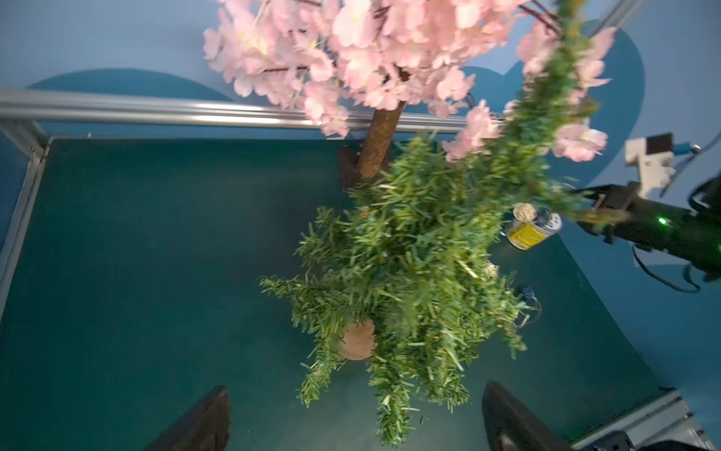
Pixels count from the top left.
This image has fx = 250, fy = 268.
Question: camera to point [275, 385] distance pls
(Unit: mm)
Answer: 378 mm, roughly.

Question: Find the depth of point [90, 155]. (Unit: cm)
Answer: 46.6 cm or so.

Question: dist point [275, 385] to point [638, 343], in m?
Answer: About 0.806 m.

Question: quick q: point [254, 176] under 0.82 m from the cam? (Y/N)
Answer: Y

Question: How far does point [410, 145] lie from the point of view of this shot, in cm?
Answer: Somewhere near 17.5 cm.

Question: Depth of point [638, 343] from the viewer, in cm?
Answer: Looks like 58.4 cm.

